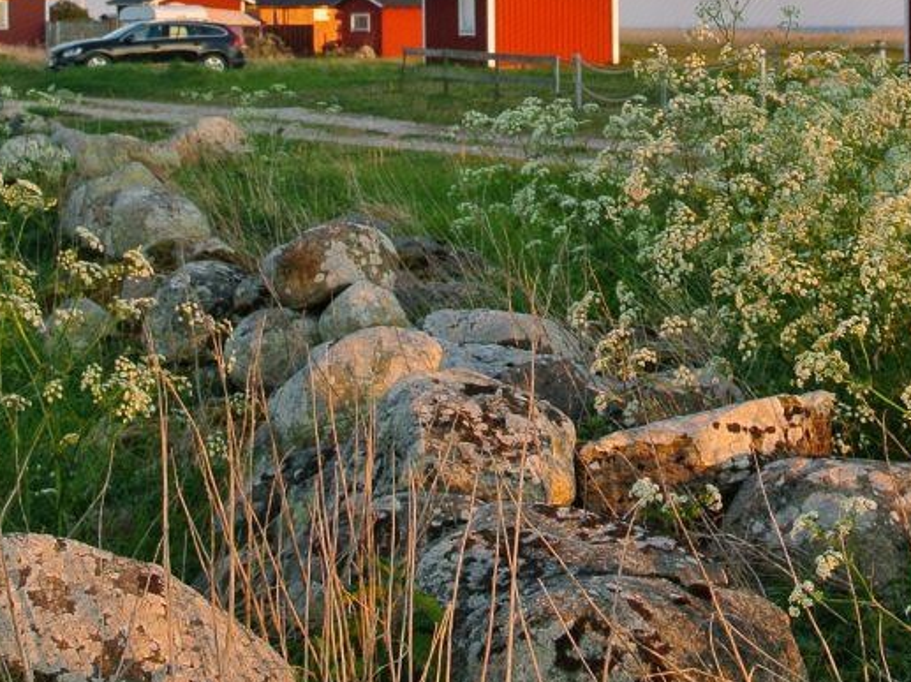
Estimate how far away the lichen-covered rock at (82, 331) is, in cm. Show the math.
Endpoints: (41, 327), (114, 327)
Physical size ≈ 29.8 cm
Apparent size = 114 − 41 = 73 px
Focal length ≈ 1940 px
Depth = focal length × physical size ÷ apparent size = 1940 × 29.8 ÷ 73 = 791.9 cm
